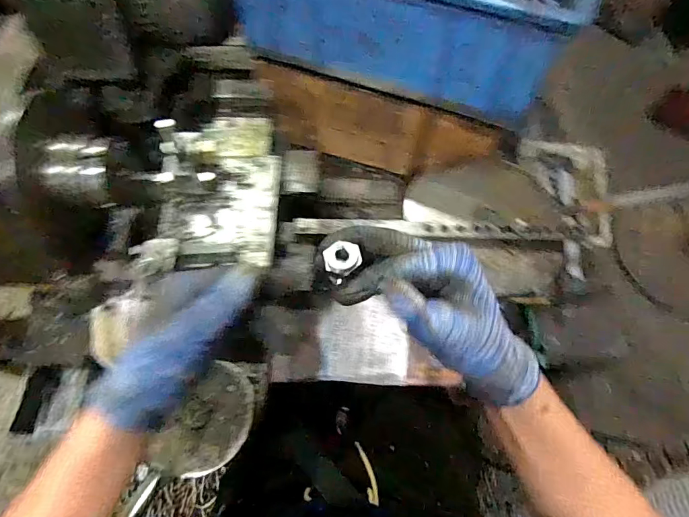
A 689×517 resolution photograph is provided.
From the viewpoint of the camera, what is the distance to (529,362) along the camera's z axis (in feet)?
0.899

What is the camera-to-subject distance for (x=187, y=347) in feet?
0.845

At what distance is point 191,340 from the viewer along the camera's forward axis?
0.258 m

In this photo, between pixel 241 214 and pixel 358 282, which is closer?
pixel 358 282

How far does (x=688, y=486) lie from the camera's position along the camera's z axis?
570mm

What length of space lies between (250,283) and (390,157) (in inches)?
19.67

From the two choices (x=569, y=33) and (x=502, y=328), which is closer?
(x=502, y=328)

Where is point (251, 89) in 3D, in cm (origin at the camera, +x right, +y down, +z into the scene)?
(-12.0, -21.8, 54.7)

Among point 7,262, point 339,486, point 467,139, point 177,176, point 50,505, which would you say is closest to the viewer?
point 50,505

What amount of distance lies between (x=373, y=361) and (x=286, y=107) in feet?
1.334

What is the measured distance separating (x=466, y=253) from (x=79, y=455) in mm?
268

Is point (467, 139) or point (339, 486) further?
point (467, 139)

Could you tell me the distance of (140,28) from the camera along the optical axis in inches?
23.87

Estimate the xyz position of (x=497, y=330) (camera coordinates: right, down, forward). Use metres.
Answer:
(0.093, 0.043, 0.257)

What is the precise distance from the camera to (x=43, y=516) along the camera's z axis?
0.839 feet

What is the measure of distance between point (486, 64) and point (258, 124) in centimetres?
28.3

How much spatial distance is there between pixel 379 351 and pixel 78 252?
1.257 feet

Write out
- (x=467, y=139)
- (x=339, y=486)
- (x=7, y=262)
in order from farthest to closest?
(x=7, y=262)
(x=467, y=139)
(x=339, y=486)

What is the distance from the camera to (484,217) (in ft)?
1.673

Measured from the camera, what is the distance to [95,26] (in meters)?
0.582

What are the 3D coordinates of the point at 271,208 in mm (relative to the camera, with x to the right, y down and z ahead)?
(-77, -53, 447)

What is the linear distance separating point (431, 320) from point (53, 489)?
0.250m

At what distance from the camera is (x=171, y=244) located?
37.8 cm
